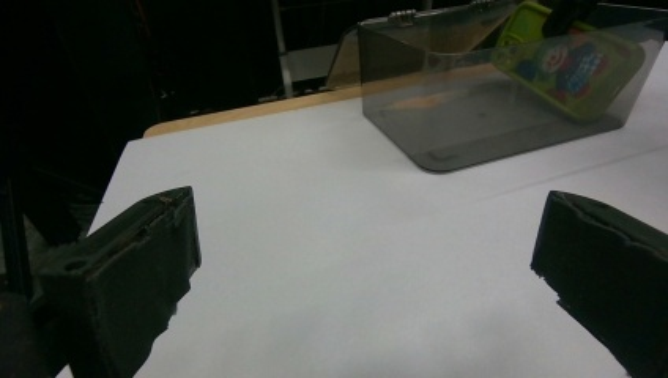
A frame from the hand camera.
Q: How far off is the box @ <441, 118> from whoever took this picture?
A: 25.9 cm.
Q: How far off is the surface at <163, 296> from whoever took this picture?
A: 7.1 cm.
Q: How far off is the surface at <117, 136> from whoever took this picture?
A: 128.8 cm.
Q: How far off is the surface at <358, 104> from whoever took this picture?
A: 42.9 cm.
